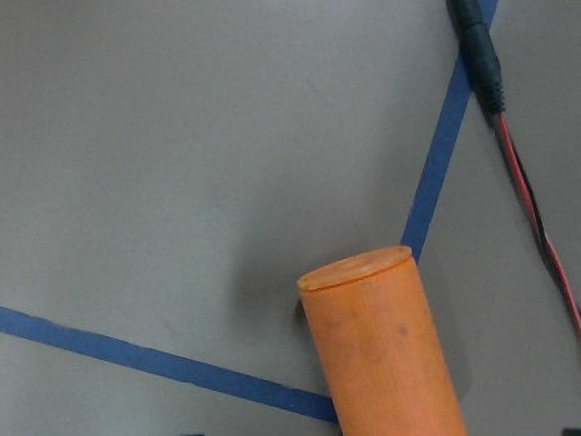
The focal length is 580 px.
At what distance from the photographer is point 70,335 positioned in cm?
24.3

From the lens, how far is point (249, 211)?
0.244 metres

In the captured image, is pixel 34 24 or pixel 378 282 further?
pixel 34 24

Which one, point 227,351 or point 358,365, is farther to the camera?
point 227,351

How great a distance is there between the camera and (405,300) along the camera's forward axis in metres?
0.203

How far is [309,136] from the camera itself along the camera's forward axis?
0.801 ft

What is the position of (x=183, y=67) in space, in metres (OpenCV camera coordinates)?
(-0.044, -0.062, 0.244)

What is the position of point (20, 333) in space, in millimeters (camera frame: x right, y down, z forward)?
(-110, 47, 243)

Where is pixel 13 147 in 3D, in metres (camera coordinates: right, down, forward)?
(-0.112, -0.028, 0.244)

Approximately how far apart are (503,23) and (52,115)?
191mm

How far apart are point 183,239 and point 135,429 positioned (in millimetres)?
82

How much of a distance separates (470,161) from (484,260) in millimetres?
43

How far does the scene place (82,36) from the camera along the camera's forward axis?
24.4 centimetres

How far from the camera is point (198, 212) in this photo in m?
0.244

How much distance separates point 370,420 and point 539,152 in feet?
0.440

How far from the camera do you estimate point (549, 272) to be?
0.244 meters

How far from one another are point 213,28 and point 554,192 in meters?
0.160

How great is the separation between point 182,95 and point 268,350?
112 mm

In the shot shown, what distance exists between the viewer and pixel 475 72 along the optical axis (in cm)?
24.0

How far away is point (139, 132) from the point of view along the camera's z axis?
0.802 feet
